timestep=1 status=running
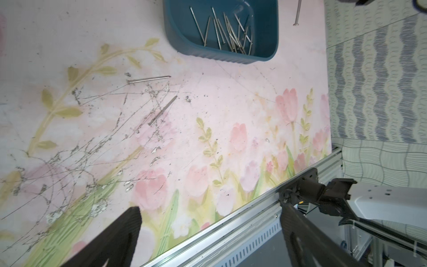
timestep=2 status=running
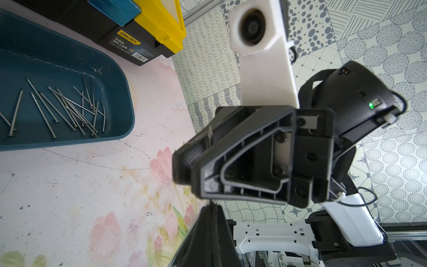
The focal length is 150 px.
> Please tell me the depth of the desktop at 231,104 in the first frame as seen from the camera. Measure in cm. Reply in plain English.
The depth is 35.6 cm.
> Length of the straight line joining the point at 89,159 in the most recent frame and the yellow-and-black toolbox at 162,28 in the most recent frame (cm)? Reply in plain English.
roughly 30.0 cm
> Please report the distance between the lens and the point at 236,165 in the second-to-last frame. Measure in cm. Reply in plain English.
It's roughly 37.1 cm from the lens.
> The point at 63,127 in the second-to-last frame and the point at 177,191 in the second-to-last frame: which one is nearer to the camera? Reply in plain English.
The point at 63,127 in the second-to-last frame is closer to the camera.
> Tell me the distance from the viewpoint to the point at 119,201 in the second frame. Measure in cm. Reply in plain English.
It's about 31.5 cm away.
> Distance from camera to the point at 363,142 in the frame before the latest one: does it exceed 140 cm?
No.
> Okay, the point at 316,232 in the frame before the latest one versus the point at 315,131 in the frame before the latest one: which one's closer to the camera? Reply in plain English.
Should be the point at 316,232 in the frame before the latest one.
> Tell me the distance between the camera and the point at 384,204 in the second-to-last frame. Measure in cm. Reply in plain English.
Close to 28.3 cm.
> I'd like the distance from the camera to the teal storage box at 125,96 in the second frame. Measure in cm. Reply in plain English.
Around 32.5 cm.
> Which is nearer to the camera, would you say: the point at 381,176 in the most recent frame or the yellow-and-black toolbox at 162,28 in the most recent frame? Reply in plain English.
It's the yellow-and-black toolbox at 162,28 in the most recent frame.
